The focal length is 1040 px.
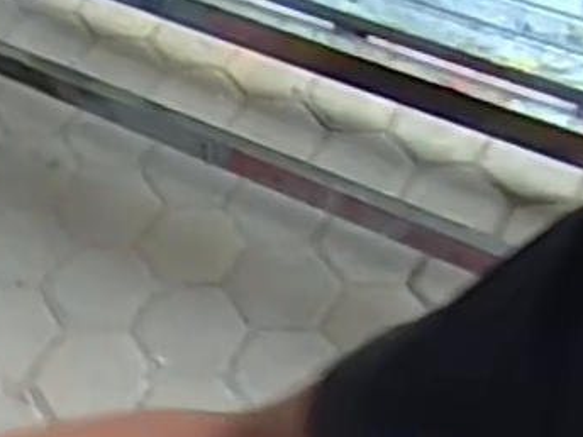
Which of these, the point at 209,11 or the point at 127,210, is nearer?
the point at 209,11

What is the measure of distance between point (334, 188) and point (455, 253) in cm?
23.3

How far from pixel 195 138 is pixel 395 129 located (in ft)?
1.518

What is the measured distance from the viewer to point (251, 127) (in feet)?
6.765

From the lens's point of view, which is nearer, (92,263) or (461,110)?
(461,110)

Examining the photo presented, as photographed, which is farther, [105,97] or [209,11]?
[105,97]

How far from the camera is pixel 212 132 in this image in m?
1.956

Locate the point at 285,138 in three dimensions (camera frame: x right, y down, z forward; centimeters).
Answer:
(-1.3, -15.9, 206.7)

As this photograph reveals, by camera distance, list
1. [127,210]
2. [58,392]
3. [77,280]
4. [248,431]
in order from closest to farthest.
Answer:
[248,431], [58,392], [77,280], [127,210]

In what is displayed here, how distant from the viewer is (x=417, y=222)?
72.54 inches

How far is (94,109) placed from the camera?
2098 millimetres

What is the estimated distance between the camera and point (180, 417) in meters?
0.409

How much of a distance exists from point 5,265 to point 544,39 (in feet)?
3.386

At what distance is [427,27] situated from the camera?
1.596 m

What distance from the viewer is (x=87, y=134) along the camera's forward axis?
7.108 ft

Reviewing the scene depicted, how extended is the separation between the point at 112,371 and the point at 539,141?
79.5cm

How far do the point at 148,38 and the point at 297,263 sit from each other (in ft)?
2.482

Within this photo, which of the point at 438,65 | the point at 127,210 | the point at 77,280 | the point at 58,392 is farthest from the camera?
the point at 127,210

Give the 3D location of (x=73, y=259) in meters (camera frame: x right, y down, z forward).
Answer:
(-0.414, 0.080, 1.959)

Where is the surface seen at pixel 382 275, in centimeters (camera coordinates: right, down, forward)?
(16.1, 10.2, 191.9)

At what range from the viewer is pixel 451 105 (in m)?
1.587

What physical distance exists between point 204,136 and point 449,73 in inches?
21.60

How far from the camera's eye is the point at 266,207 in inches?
77.39
